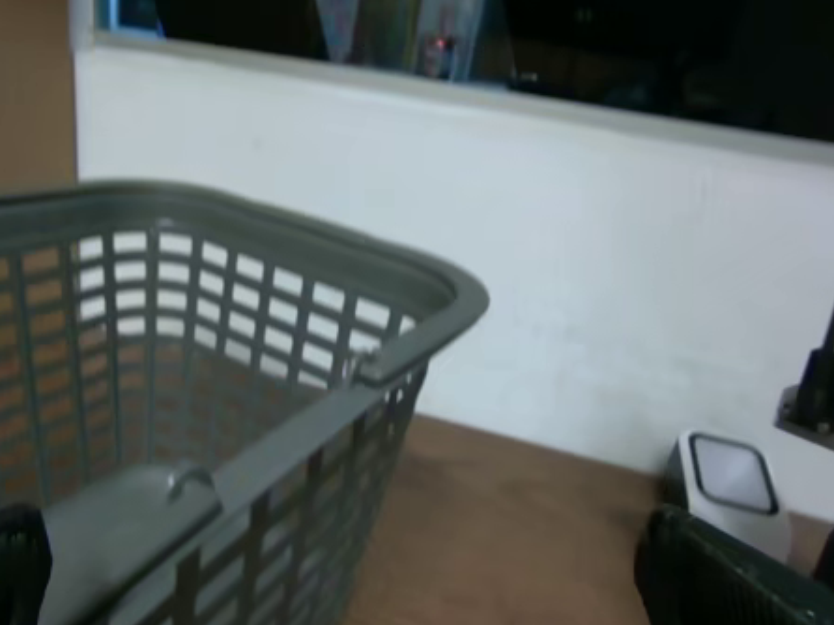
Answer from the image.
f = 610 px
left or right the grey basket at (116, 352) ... left
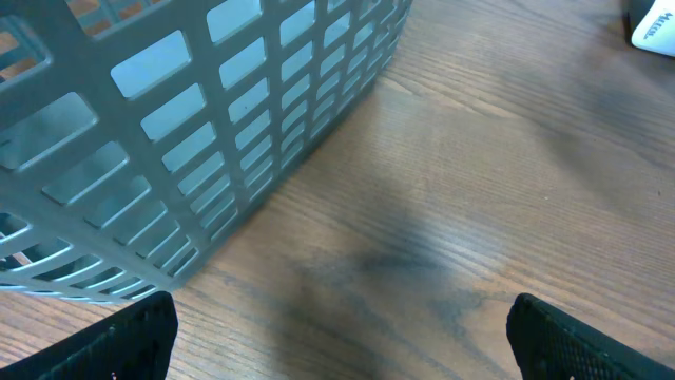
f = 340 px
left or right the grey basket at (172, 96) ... left
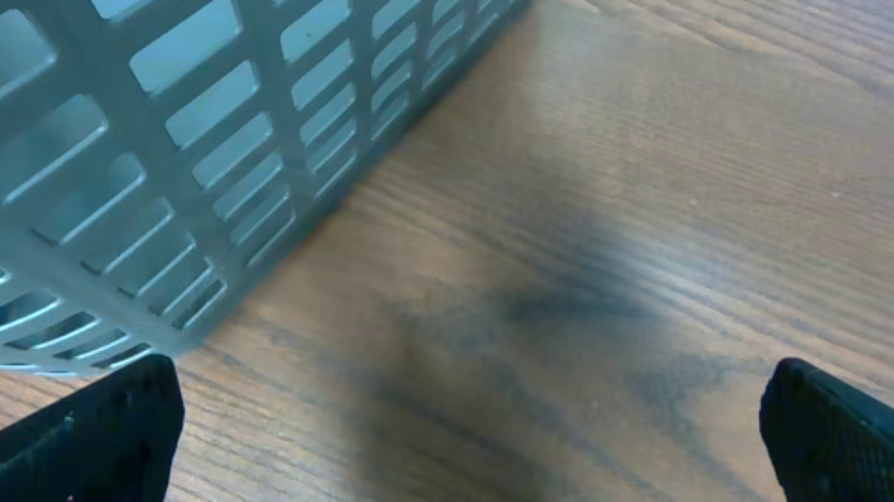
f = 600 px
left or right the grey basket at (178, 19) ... left
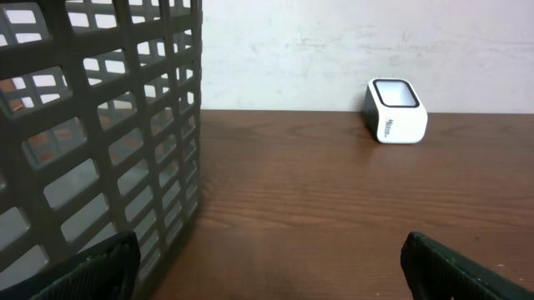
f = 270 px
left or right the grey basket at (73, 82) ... left
